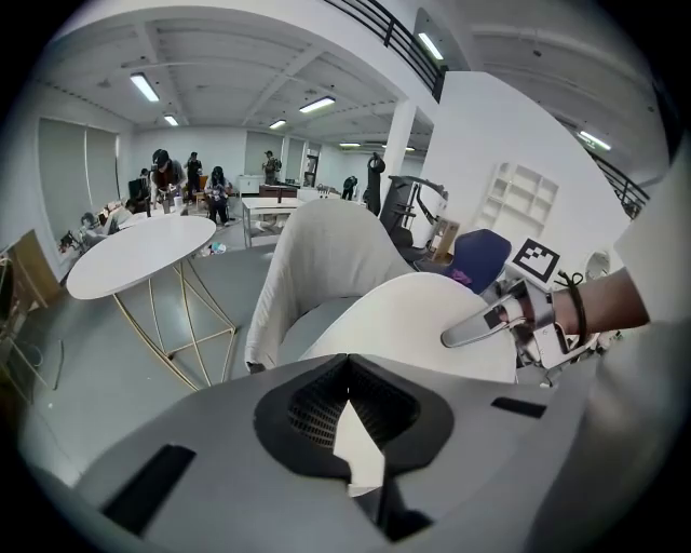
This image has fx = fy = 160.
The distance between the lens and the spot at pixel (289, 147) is 4.90m.
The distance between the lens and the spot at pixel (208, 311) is 0.86m.
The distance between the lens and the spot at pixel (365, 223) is 0.41m.
